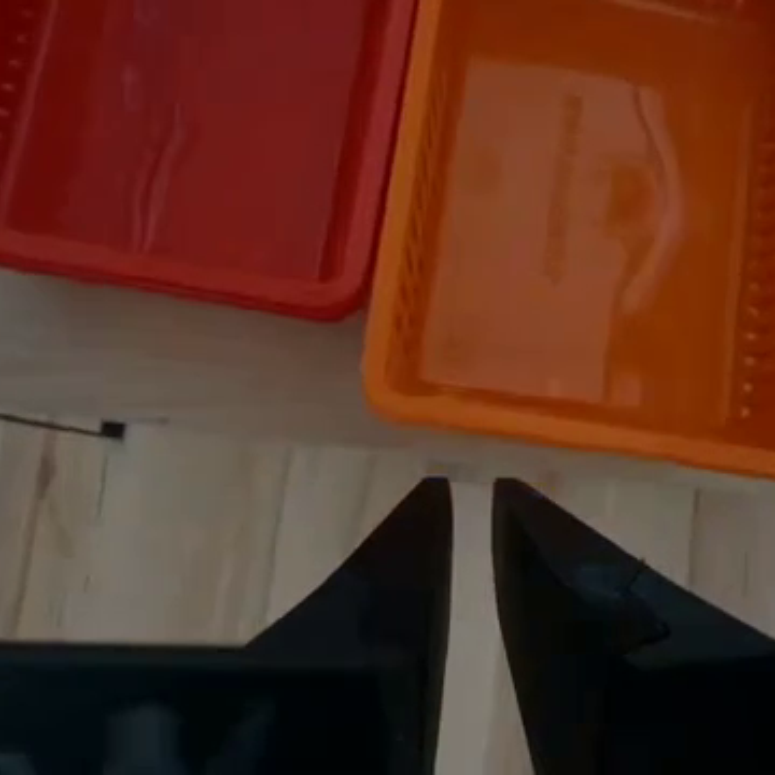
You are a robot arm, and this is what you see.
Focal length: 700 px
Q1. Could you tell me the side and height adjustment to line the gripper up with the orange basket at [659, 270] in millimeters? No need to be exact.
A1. 61 mm to the right and 19 mm up, then it's aligned.

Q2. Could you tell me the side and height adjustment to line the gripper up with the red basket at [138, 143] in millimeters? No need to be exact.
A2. 88 mm to the left and 55 mm up, then it's aligned.

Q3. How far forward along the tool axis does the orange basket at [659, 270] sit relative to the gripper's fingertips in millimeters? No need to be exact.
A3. The orange basket at [659, 270]: 111 mm.

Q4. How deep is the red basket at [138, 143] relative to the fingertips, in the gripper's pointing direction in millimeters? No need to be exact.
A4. About 108 mm.

